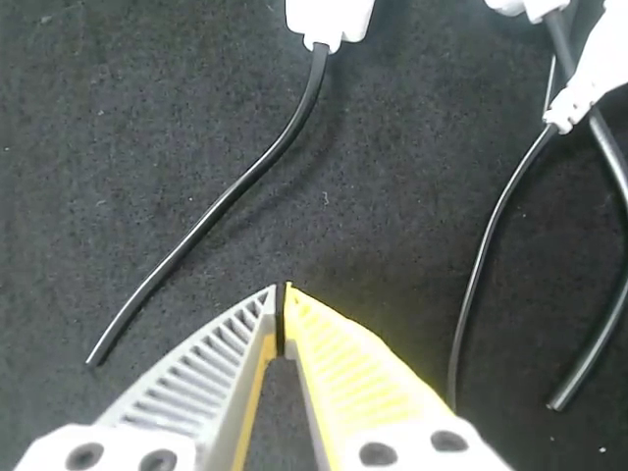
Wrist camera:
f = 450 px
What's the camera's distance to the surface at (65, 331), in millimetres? 154
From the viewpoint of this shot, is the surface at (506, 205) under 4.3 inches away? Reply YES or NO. NO
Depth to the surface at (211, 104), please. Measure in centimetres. 16.2
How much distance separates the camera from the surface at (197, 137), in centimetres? 16.0
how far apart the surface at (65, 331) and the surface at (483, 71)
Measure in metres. 0.168
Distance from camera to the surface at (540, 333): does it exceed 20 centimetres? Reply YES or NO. NO
